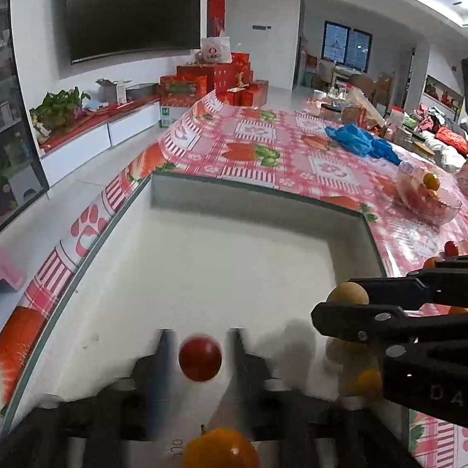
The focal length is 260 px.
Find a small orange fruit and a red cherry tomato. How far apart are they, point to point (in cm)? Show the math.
Small orange fruit: pixel (220, 461), depth ≈ 8.5 cm
Red cherry tomato: pixel (199, 356), depth ≈ 11.6 cm
Difference in the image plane ≈ 4.0 cm
Depth difference = 11.6 − 8.5 = 3.1 cm
Straight-line distance = √(difference in the image plane² + depth difference²) = √(4.0² + 3.1²) = 5.1 cm
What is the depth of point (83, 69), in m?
1.210
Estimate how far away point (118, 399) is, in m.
0.069
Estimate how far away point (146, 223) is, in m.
0.232
